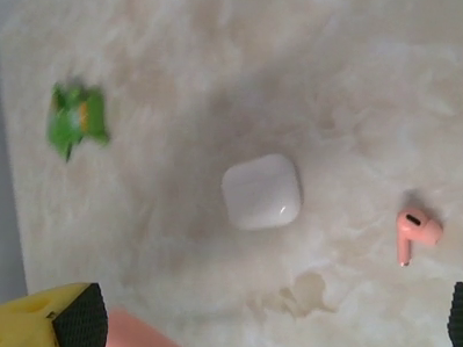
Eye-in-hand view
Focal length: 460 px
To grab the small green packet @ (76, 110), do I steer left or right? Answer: Left.
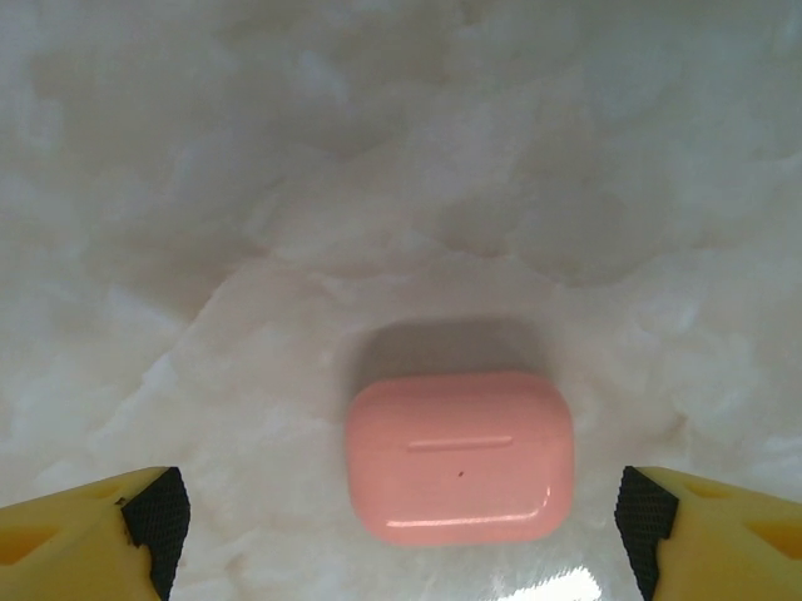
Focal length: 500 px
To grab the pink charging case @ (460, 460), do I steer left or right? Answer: Right.
